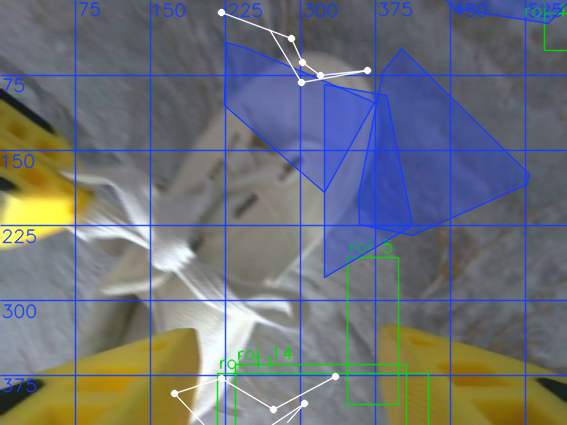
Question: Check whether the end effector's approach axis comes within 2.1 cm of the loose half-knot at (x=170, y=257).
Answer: no

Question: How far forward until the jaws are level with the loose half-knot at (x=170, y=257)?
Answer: 5.9 cm

